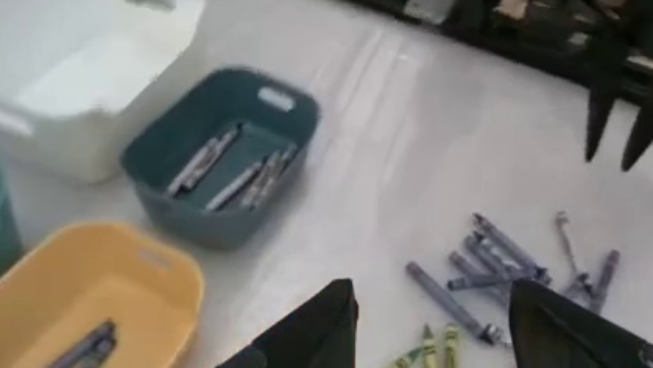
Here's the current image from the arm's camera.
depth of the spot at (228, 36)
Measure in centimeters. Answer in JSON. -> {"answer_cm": 60.1}
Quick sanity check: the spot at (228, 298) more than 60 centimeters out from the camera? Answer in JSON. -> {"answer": false}
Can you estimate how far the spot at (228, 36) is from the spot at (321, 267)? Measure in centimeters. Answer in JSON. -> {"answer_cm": 32.1}
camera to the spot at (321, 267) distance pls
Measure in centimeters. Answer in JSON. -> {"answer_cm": 40.9}
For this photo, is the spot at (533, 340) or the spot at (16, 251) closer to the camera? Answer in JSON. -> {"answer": "spot at (533, 340)"}
